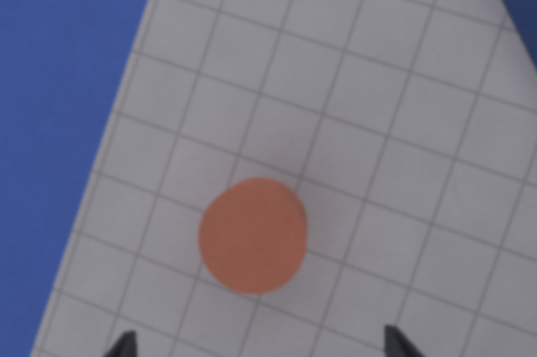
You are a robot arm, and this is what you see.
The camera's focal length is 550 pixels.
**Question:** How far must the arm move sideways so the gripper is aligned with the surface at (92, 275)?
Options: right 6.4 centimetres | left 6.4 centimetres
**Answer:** left 6.4 centimetres

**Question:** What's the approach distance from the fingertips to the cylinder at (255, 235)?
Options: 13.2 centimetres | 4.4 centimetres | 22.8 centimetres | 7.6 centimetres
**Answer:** 4.4 centimetres

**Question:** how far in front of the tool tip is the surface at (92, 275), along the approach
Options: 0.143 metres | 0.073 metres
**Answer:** 0.073 metres

